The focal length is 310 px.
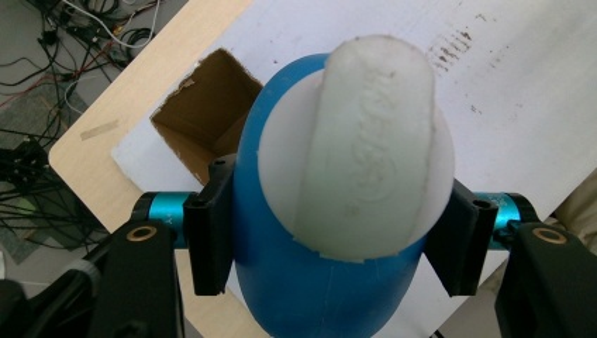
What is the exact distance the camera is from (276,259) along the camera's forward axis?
82 mm

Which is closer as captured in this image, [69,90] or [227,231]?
[227,231]

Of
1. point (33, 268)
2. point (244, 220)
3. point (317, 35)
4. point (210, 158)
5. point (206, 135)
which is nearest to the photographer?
point (244, 220)

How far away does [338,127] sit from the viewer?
0.198 ft

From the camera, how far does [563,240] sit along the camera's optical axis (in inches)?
2.68

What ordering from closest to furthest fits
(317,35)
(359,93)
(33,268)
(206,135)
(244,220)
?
(359,93) < (244,220) < (206,135) < (317,35) < (33,268)

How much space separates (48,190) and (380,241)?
1478mm

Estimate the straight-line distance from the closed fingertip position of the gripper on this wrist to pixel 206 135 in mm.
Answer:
321

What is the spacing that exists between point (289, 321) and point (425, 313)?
383 mm

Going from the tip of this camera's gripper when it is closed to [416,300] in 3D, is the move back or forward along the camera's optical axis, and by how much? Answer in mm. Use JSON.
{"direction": "forward", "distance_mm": 287}

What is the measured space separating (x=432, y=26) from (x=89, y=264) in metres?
0.483

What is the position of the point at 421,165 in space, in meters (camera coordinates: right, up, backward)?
(0.025, 0.001, -0.061)

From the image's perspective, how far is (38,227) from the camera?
116.6 cm

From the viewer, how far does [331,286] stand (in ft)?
0.266

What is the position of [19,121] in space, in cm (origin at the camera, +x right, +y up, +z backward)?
(-112.0, 18.9, -121.5)

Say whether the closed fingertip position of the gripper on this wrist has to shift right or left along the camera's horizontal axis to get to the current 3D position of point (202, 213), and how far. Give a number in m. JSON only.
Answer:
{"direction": "left", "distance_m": 0.034}

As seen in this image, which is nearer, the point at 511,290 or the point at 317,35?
the point at 511,290

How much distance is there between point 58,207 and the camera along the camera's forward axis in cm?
116.0

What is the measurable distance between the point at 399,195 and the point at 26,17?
176.1 centimetres

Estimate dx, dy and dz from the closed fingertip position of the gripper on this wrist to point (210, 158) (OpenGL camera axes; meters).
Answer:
(-0.116, 0.020, -0.256)

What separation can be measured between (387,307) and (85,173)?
53.4cm

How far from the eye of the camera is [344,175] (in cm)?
6.2

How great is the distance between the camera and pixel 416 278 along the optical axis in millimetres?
403

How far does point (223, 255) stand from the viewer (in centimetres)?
8.6

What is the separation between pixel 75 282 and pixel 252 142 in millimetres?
51

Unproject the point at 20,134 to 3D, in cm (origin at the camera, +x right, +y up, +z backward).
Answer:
(-110.8, 13.8, -120.8)

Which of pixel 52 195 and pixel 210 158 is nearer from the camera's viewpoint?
pixel 210 158
